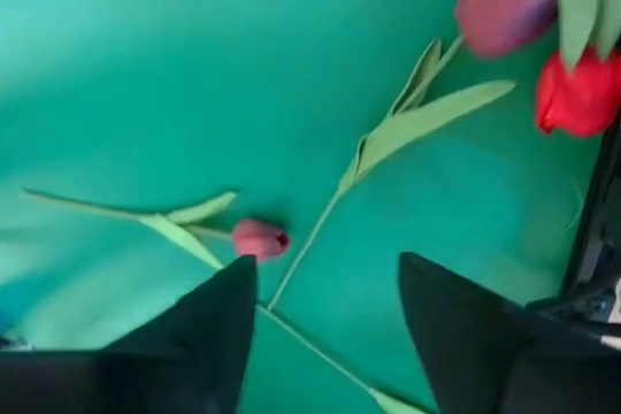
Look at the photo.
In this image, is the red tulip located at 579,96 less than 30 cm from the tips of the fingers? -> yes
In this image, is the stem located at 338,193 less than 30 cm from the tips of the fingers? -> yes
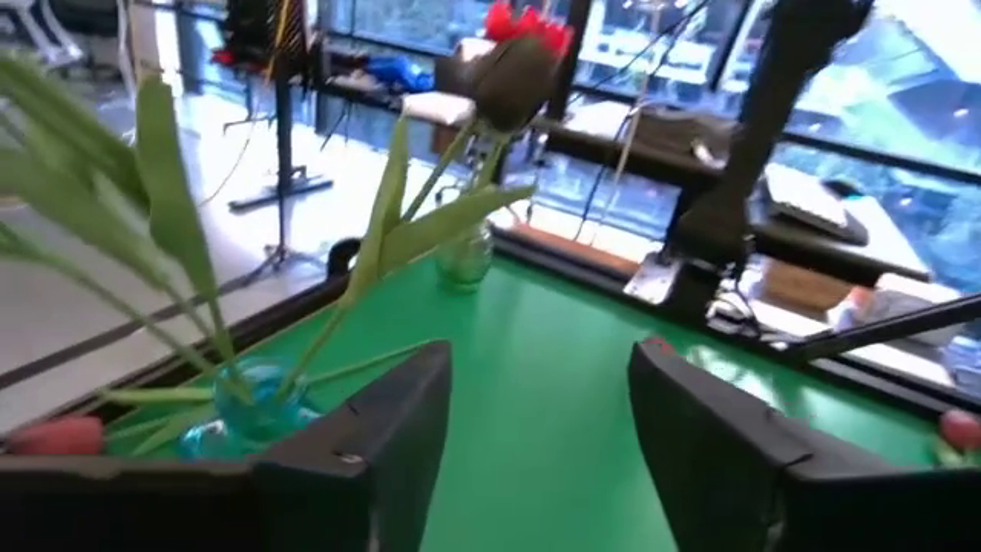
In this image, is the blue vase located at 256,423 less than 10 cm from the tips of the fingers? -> no
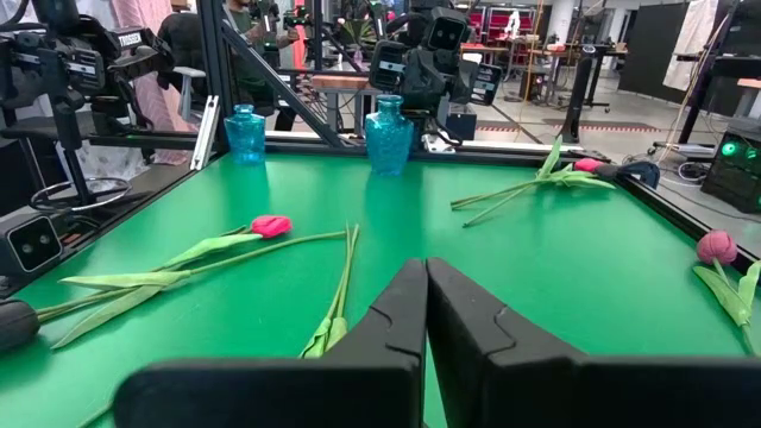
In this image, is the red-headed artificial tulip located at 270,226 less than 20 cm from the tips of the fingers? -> no
